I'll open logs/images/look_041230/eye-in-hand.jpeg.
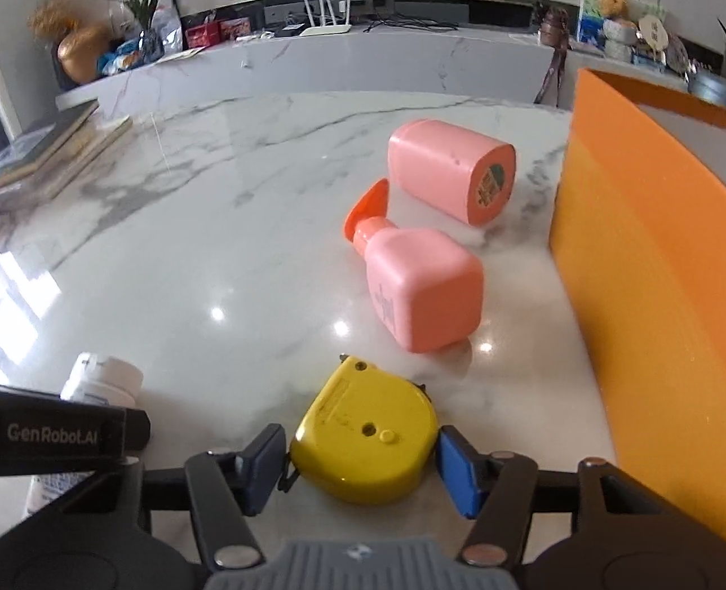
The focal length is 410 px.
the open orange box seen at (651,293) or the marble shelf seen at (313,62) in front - The open orange box
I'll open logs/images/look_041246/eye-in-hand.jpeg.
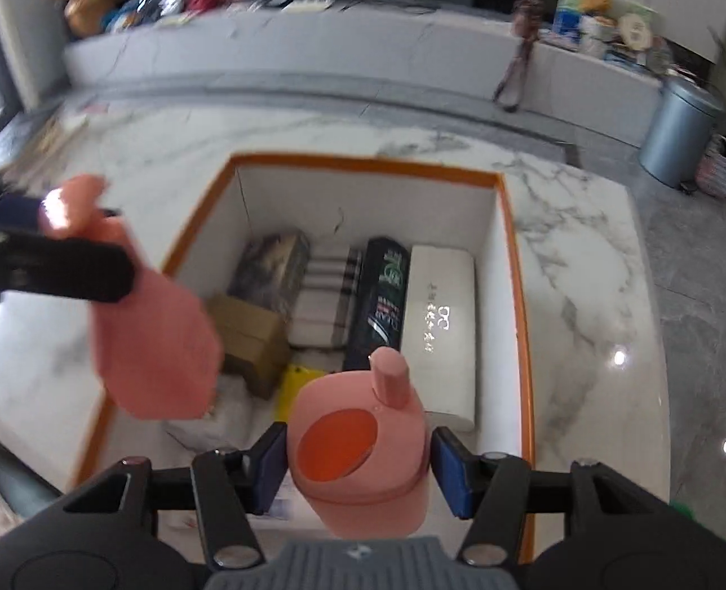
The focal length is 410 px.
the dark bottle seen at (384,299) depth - 32.7 centimeters
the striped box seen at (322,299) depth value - 34.2 centimeters
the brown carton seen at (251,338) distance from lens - 27.4 centimeters
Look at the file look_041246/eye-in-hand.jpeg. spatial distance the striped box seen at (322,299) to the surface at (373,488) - 24.2 centimeters
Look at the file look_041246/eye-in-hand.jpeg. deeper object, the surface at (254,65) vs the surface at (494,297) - The surface at (254,65)
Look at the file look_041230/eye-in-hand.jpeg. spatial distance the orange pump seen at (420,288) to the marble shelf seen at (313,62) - 170.5 centimeters
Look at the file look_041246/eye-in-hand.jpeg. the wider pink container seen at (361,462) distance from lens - 11.5 centimeters
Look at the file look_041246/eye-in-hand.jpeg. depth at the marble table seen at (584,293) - 38.3 centimeters
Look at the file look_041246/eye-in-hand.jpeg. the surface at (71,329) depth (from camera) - 35.2 centimeters
